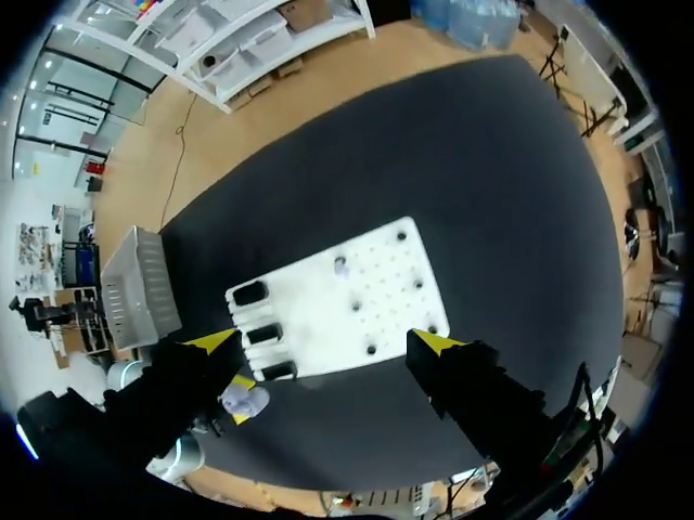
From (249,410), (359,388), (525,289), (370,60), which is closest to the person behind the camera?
(249,410)

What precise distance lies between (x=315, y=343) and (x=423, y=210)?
0.224 m

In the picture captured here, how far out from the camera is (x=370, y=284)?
0.276 meters

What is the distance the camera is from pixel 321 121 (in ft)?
0.998

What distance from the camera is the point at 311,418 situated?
0.989ft

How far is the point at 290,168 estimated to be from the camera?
0.317 meters

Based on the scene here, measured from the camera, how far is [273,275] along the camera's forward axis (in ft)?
1.029

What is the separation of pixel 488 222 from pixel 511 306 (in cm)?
11.4

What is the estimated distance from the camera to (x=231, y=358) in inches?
3.47

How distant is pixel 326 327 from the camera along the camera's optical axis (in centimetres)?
29.0

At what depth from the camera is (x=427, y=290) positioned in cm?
25.5

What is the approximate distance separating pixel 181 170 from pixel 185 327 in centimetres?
162.3

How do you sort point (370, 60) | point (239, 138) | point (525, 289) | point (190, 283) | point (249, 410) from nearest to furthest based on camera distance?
point (249, 410), point (525, 289), point (190, 283), point (370, 60), point (239, 138)

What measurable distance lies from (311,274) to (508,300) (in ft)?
0.870

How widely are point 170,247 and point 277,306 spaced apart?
0.959 ft

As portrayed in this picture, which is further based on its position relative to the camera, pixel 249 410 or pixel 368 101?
pixel 368 101

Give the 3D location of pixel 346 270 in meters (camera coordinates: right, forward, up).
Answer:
(0.017, 0.282, -0.022)

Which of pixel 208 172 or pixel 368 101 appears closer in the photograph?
pixel 368 101

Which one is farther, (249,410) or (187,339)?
(187,339)

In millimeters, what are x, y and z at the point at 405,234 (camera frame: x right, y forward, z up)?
(83, 256, 21)

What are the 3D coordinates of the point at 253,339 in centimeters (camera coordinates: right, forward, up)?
(-11.2, 29.5, -12.3)

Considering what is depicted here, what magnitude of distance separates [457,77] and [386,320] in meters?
0.382

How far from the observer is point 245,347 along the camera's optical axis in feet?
1.071
